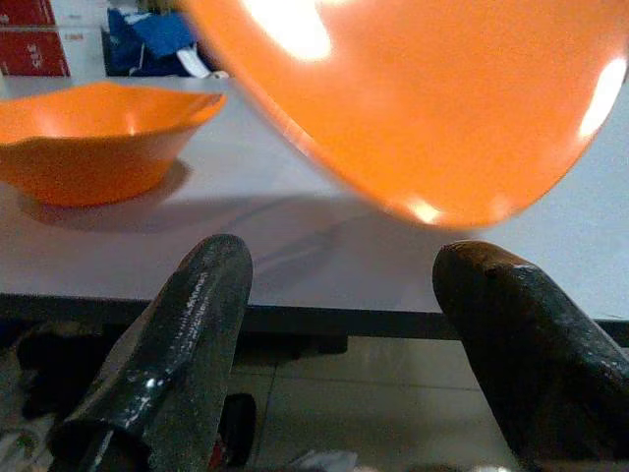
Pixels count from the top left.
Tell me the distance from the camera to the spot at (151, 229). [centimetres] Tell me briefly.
23.6cm, roughly.
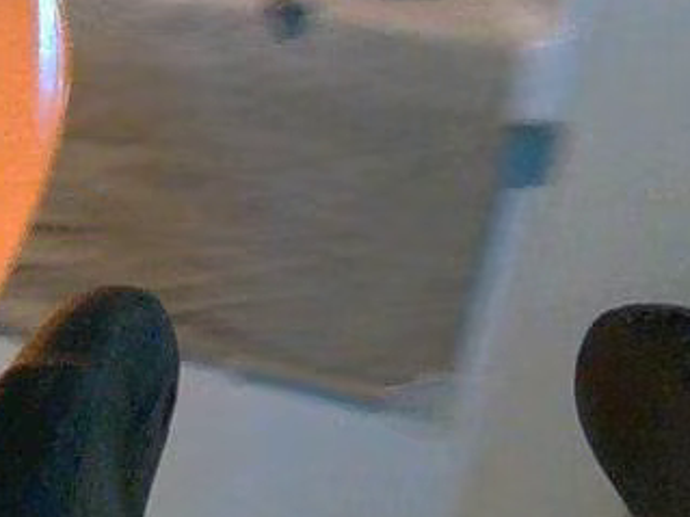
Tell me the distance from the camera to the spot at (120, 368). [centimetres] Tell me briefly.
8.1cm, roughly.
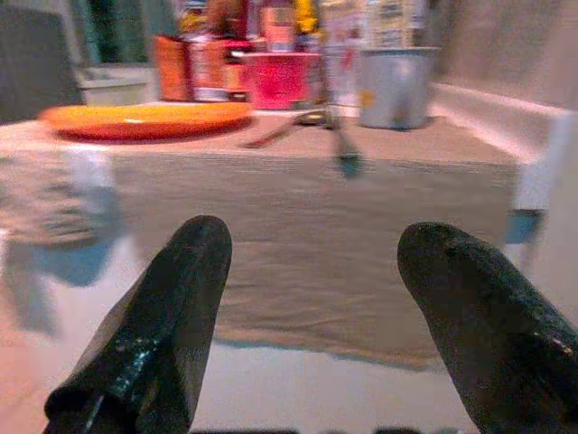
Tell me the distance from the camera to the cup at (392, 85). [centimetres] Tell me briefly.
37.4cm, roughly.
